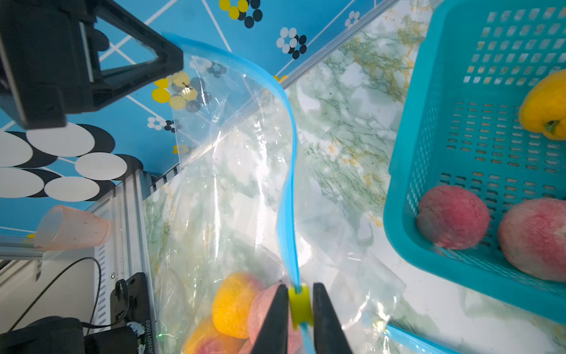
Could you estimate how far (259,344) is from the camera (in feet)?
0.204

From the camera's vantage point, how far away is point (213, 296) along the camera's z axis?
12.36 inches

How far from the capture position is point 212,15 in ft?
1.065

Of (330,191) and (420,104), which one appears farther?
(330,191)

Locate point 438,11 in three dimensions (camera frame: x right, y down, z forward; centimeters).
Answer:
(16.5, -16.4, 21.4)

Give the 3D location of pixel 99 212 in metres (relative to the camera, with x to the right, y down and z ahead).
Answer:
(-0.400, 0.072, 0.483)

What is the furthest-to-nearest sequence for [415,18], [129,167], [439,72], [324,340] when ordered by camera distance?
[129,167], [415,18], [439,72], [324,340]

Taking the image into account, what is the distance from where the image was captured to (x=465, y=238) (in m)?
0.181

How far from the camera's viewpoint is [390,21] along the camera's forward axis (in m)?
0.362

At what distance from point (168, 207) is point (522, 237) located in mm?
483

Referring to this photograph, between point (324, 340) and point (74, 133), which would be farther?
point (74, 133)

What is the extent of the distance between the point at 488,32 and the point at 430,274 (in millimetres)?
257

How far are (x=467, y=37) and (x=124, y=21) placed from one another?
1.073ft

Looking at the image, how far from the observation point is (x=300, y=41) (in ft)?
1.339

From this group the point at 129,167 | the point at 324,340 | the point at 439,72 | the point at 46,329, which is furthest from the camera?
the point at 129,167

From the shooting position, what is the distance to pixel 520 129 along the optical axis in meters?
0.236

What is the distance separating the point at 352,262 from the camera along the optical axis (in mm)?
259

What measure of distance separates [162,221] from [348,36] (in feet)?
1.556

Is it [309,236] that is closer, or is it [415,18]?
[309,236]

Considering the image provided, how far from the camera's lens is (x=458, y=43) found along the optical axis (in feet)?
0.760

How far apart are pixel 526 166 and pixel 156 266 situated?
0.537 metres

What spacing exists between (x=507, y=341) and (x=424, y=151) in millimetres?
182

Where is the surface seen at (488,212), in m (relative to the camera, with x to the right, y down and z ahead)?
(0.191, 0.031, 0.185)
